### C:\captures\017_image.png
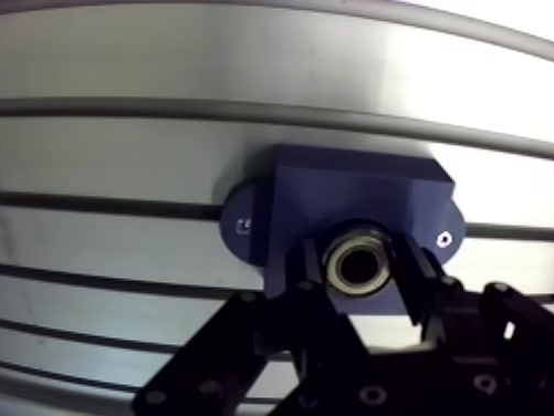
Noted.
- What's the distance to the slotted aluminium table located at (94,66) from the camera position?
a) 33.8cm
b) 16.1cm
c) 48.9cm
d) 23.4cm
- b) 16.1cm
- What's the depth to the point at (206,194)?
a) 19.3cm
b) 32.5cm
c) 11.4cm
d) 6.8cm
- a) 19.3cm
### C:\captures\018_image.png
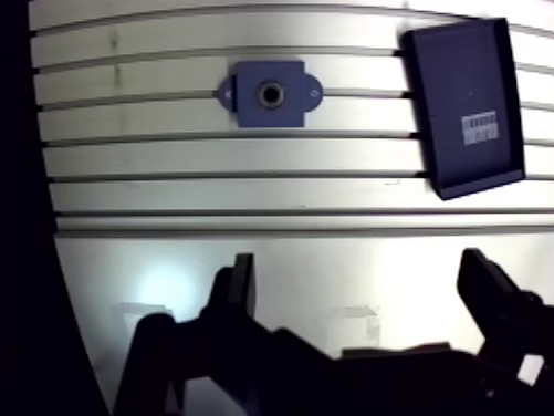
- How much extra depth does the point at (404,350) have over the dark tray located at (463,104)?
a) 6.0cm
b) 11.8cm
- b) 11.8cm
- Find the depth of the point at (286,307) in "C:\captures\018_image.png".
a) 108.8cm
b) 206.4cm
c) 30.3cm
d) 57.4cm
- d) 57.4cm
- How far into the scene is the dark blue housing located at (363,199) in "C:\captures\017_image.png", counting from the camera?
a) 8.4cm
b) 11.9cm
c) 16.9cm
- c) 16.9cm
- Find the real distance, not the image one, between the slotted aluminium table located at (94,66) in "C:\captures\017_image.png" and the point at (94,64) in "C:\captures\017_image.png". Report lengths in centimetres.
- 0.1cm
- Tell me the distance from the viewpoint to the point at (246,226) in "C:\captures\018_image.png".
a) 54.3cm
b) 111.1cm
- a) 54.3cm
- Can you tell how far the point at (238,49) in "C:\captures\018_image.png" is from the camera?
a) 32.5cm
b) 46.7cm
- b) 46.7cm
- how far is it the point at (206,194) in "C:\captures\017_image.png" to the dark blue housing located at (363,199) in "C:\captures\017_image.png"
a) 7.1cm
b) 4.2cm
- a) 7.1cm
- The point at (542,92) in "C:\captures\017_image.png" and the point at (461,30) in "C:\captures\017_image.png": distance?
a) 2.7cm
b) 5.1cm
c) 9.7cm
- b) 5.1cm
